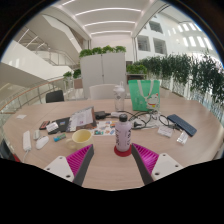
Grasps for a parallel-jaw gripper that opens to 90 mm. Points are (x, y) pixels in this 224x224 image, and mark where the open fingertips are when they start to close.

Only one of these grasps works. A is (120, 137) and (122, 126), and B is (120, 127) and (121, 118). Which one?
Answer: B

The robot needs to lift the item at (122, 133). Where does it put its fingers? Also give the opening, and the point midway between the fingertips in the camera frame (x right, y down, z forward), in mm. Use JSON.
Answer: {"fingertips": [[113, 122], [132, 122]], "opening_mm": 72, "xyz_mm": [41, 42, 335]}

